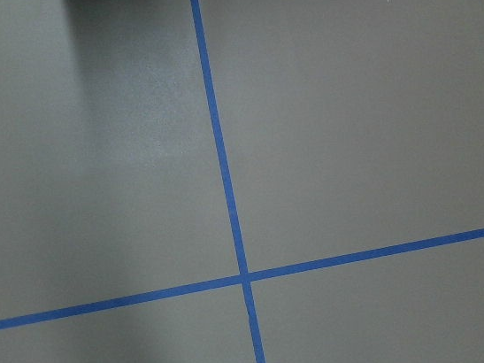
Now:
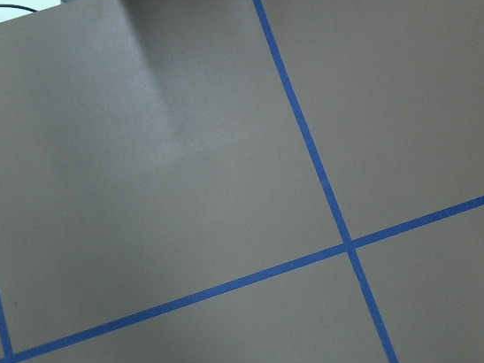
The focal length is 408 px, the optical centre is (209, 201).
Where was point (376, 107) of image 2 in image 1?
[296, 146]
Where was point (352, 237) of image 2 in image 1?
[249, 270]
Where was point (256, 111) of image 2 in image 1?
[178, 132]
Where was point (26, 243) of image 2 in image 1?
out of view
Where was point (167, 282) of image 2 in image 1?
[60, 289]
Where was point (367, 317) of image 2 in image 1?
[250, 350]
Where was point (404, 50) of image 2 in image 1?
[333, 94]
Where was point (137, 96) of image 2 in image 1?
[63, 99]
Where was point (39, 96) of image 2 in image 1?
out of view
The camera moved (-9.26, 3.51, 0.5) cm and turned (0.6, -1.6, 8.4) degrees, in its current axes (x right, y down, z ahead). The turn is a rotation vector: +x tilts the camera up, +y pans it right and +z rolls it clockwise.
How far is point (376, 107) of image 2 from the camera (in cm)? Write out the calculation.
Same point in image 1: (296, 146)
Lens distortion: small
Without the rotation = (296, 146) rotated by (-0.6, 1.6, -8.4) degrees = (299, 137)
Parallax in x = 299 − 376 = -77 px
Pixels from centre = 299 − 209 = 90 px
Depth = (focal length × move right − pixels from centre × move ahead) ÷ parallax = (408 × (-9.26) − 90 × 0.5) ÷ (-77) = (-3778.08 − 45) ÷ (-77) = -3823.08 ÷ (-77) = 49.7 cm
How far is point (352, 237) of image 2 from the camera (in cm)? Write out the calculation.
Same point in image 1: (249, 270)
Lens distortion: small
Without the rotation = (249, 270) rotated by (-0.6, 1.6, -8.4) degrees = (271, 267)
Parallax in x = 271 − 352 = -81 px
Pixels from centre = 271 − 209 = 62 px
Depth = (focal length × move right − pixels from centre × move ahead) ÷ parallax = (408 × (-9.26) − 62 × 0.5) ÷ (-81) = (-3778.08 − 31) ÷ (-81) = -3809.08 ÷ (-81) = 47.0 cm
